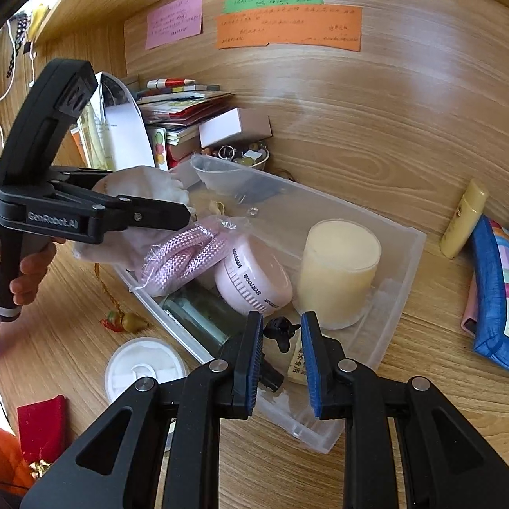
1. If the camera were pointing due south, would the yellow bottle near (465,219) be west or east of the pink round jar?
west
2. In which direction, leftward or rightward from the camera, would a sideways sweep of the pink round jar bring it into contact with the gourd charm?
leftward
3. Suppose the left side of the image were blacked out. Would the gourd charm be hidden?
yes
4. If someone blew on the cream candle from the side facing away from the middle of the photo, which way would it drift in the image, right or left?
left
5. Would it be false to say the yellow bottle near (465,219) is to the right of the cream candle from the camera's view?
no
